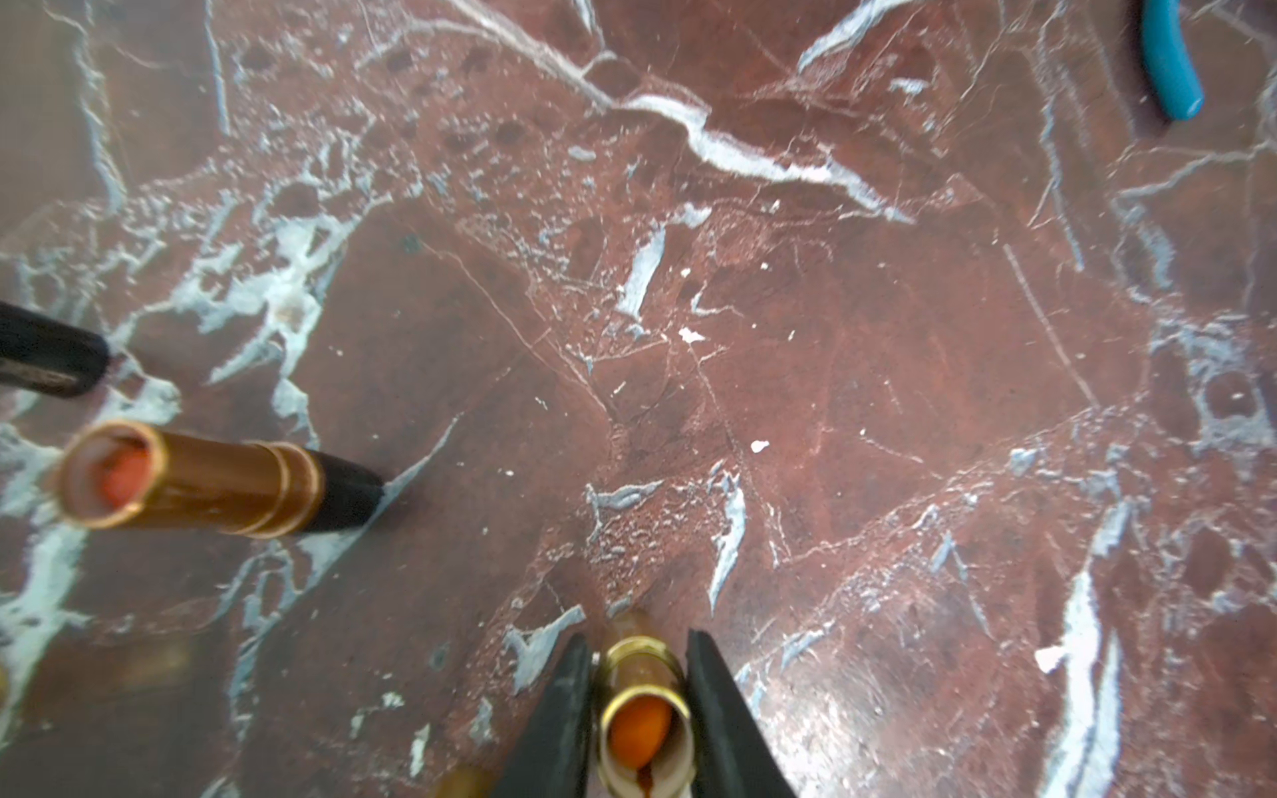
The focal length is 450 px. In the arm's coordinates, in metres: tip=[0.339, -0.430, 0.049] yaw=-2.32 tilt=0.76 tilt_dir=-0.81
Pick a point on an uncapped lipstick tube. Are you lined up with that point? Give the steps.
Uncapped lipstick tube: pixel (638, 725)
Going straight down, the gripper lands at: (638, 649)
Gap right in the picture ≈ -0.001 m
Gap up in the picture ≈ -0.008 m
Picture right, in the arm's axes = (cos(yaw), sin(yaw)) = (cos(-2.32), sin(-2.32)) = (-0.681, -0.732)
Picture up, in the arm's axes = (-sin(yaw), cos(yaw)) = (0.732, -0.681)
Move = gap right × picture right + gap up × picture up = -0.001 × (-0.681, -0.732) + (-0.008) × (0.732, -0.681) = (-0.005, 0.006) m
Goal = tip + move = (0.339, -0.430) + (-0.005, 0.006) = (0.334, -0.424) m
Length of the move = √((-0.005)² + 0.006²) = 0.008 m
Lined up (within 0.02 m)? 0.008 < 0.02, so yes
